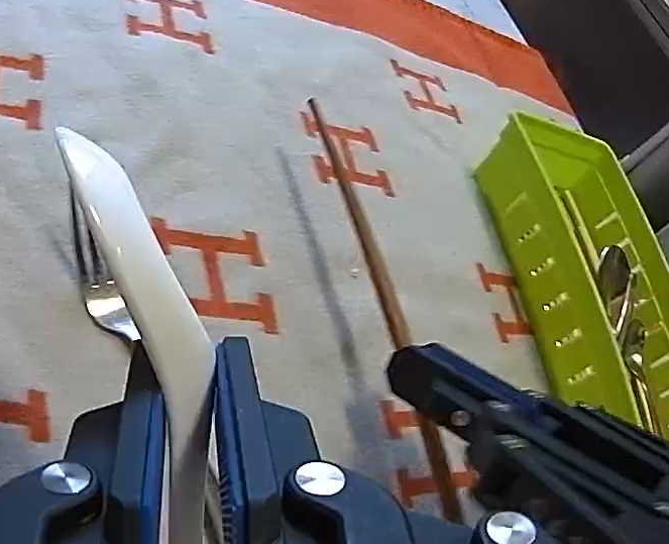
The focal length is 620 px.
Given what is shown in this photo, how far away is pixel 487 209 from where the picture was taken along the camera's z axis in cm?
35.9

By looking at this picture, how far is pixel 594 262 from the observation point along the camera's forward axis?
0.389 metres

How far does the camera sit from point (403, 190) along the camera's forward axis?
0.322 metres

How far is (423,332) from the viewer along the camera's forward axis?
0.918 ft

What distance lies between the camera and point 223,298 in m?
0.230

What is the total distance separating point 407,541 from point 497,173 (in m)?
0.306

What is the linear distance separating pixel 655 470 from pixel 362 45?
0.301m

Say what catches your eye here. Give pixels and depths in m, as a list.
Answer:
- chopstick (358,215): 0.293 m
- white ceramic spoon (137,264): 0.106 m

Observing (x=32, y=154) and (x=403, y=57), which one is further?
(x=403, y=57)

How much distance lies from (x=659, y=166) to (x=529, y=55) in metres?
0.350

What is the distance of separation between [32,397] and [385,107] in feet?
0.841

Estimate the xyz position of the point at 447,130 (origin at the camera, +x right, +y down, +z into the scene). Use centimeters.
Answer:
(7.3, -8.5, 37.9)

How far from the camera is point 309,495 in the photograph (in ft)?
0.261

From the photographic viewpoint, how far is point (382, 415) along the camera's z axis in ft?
0.808

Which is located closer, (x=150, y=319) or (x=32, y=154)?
(x=150, y=319)

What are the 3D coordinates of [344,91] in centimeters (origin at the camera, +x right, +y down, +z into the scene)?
(0.8, -10.0, 33.9)

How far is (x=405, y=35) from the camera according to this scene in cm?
41.5

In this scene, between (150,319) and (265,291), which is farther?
(265,291)
